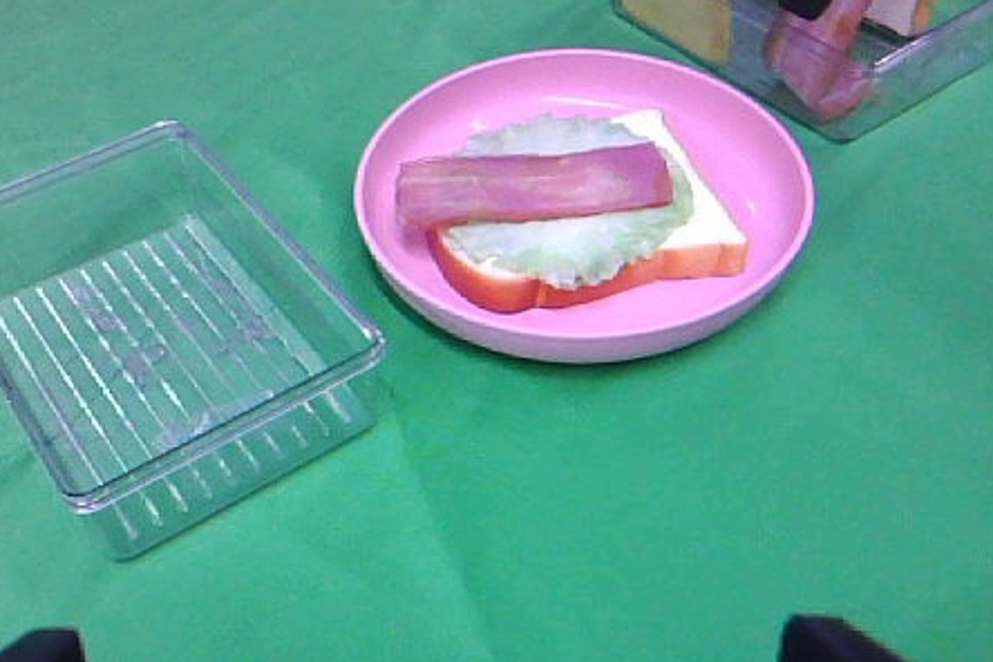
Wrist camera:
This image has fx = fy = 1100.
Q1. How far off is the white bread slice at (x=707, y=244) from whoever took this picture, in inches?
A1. 19.5in

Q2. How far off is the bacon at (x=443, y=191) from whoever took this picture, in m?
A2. 0.506m

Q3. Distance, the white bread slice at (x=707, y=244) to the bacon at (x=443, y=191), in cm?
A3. 12.1cm

